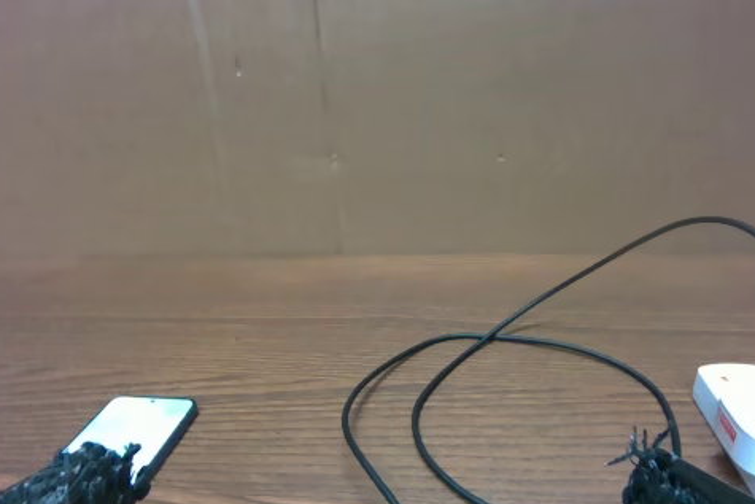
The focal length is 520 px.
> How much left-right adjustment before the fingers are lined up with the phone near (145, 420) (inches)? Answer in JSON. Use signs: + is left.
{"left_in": 7.1}
